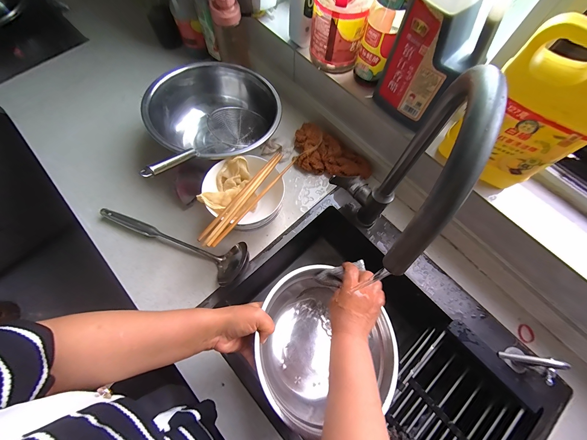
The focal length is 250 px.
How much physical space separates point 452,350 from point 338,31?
70.6 centimetres

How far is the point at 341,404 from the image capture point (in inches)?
11.74

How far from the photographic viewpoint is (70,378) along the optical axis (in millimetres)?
285

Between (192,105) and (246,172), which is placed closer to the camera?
(246,172)

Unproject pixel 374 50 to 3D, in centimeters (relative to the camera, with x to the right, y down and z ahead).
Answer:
(14.9, -30.9, 45.7)

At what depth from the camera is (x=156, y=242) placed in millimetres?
548

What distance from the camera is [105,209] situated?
0.559 m

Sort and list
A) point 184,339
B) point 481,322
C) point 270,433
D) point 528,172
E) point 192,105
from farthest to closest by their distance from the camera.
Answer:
point 192,105
point 481,322
point 270,433
point 528,172
point 184,339

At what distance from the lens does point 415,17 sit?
0.359 metres

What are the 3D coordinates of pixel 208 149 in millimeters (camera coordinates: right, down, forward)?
(-178, -147, 524)

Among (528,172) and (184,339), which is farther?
(528,172)

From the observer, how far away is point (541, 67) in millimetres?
298

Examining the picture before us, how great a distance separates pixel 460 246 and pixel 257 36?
714mm

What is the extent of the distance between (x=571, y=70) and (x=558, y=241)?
0.997 ft

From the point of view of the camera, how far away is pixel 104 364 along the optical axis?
29.6 cm

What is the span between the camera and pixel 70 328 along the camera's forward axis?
294 mm

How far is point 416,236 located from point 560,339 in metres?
0.561

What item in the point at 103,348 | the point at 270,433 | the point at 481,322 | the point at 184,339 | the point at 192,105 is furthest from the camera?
the point at 192,105

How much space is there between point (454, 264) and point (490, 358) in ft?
0.611

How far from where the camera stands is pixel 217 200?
0.465 metres

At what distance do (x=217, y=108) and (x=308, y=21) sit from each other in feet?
0.931

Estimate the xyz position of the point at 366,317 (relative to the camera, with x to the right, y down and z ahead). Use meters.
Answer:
(0.115, 0.154, 0.397)
